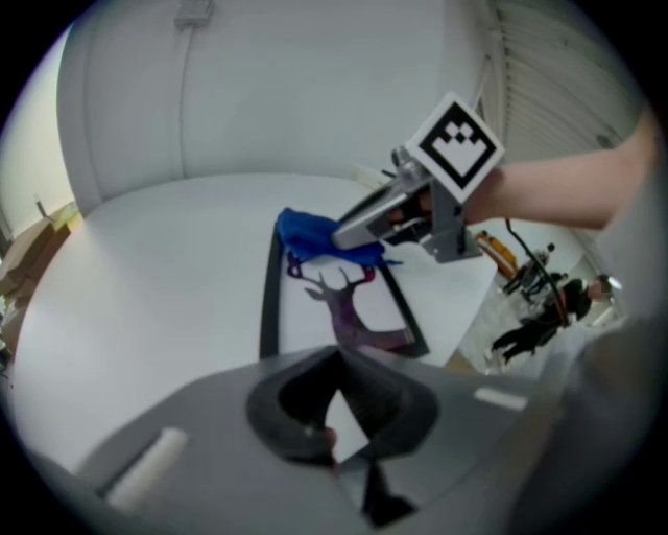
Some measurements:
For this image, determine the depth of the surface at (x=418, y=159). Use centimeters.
Approximately 9.7 cm.
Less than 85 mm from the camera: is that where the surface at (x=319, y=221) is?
No
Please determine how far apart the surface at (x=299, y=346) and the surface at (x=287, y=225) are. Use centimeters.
approx 12.2 cm
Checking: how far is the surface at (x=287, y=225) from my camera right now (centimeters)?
Approximately 16.5 cm.
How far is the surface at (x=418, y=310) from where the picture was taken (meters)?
Its depth is about 0.179 m.
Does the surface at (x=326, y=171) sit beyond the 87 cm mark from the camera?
No
